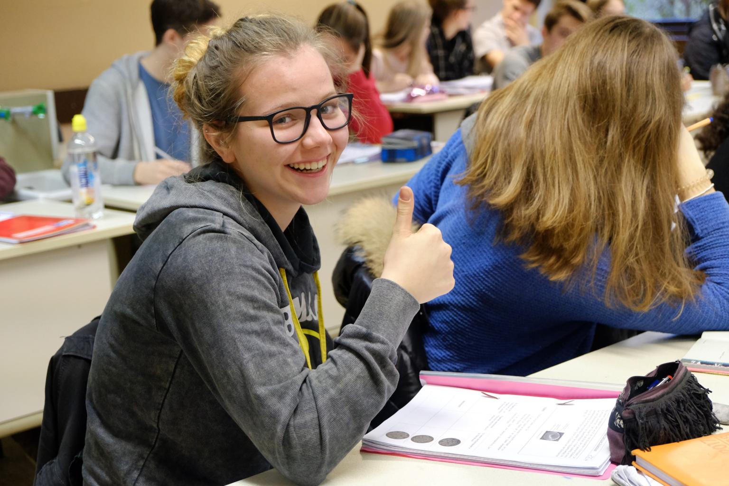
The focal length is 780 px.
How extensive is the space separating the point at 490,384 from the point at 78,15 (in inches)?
172

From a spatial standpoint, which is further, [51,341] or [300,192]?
[51,341]

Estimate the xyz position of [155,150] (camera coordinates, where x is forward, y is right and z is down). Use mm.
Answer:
(3008, -804, -358)

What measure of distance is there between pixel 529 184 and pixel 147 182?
6.06 ft

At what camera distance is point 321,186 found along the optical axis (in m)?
1.09

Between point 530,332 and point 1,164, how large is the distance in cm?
200

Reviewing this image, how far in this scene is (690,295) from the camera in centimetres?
133

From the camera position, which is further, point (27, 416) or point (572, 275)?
point (27, 416)

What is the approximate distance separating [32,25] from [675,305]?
426 cm

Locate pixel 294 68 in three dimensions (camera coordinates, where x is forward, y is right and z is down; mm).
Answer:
(1024, -93, -230)

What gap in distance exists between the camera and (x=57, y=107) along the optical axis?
455 centimetres

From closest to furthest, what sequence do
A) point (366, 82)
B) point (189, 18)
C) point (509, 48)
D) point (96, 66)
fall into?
point (189, 18) < point (366, 82) < point (96, 66) < point (509, 48)

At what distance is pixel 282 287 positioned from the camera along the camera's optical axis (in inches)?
41.5

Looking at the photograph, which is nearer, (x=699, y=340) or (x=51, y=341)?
(x=699, y=340)

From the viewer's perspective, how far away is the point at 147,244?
3.28ft

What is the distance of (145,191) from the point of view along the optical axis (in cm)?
275

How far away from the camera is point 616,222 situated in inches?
51.0

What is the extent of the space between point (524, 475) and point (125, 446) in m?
0.53

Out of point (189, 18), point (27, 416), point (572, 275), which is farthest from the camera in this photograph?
point (189, 18)

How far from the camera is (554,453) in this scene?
3.14 feet

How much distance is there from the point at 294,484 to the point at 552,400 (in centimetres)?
40

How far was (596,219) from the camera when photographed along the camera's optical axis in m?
1.30

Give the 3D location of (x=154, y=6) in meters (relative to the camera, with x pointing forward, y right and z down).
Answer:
(2.96, -0.80, -0.90)
